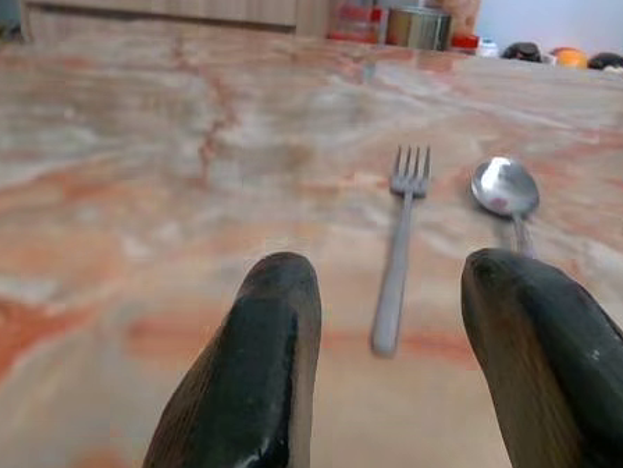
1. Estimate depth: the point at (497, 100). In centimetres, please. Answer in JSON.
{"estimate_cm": 58.8}
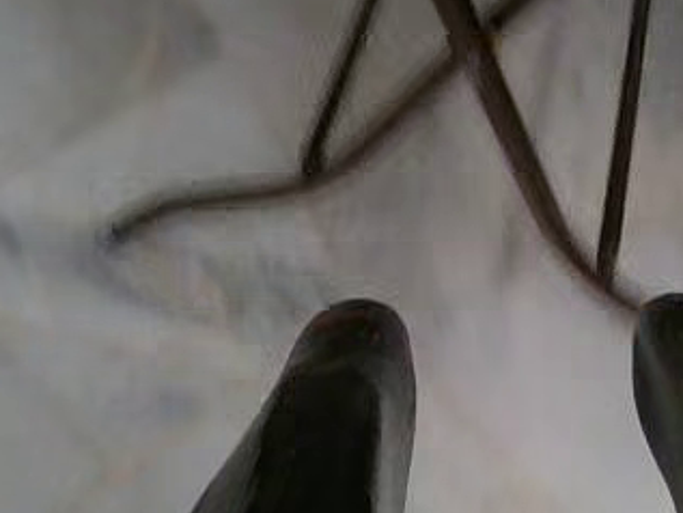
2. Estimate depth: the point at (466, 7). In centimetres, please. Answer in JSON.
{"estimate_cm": 47.3}
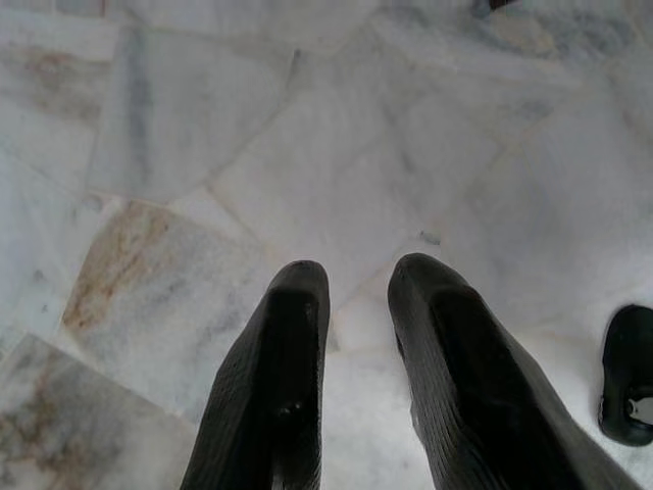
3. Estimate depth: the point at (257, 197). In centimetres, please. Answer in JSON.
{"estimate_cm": 71.3}
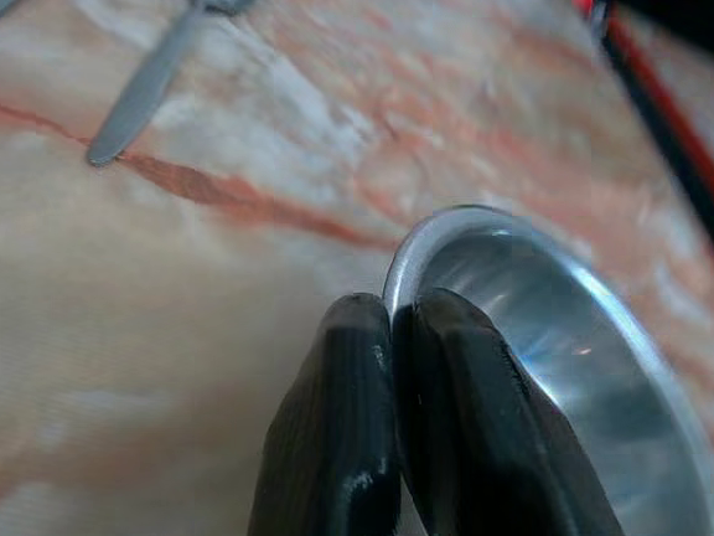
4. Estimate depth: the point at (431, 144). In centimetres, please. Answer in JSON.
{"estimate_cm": 26.2}
